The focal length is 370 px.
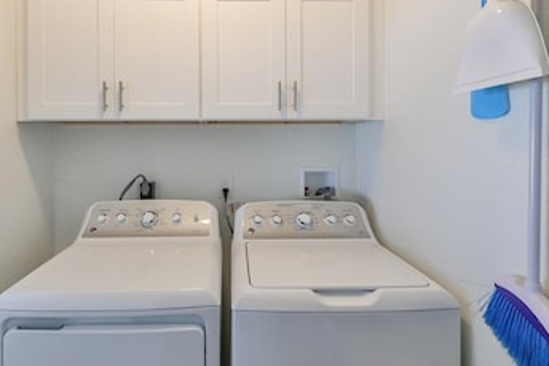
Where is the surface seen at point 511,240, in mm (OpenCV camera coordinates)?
(598, 139, 1025)

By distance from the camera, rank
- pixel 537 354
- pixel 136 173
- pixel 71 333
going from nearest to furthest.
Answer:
pixel 537 354 → pixel 71 333 → pixel 136 173

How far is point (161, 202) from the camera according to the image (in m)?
1.80

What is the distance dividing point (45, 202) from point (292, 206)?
1.31 m

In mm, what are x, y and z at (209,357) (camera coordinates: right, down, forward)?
(-207, 525, 1167)

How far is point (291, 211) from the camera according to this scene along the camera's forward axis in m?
1.83

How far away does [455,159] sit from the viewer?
1245 millimetres

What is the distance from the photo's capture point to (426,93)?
4.62 ft

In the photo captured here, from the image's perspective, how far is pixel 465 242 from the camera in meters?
1.22

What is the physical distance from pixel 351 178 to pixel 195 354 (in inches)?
52.7

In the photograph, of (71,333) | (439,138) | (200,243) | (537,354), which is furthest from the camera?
(200,243)

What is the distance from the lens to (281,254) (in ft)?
5.04

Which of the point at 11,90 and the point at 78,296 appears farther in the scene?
the point at 11,90

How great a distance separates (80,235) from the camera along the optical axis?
1.67 m

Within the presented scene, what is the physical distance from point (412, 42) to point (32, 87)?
1665mm

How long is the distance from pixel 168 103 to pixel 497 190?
1316mm

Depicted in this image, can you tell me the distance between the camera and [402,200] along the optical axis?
1.64m

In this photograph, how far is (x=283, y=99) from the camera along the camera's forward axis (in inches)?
68.3

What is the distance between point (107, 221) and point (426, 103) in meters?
1.48

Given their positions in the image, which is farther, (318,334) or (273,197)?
(273,197)

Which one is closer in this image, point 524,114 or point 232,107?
point 524,114

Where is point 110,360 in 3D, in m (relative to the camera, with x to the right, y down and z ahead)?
(-0.49, 0.52, 1.11)

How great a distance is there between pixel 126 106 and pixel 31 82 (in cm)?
45
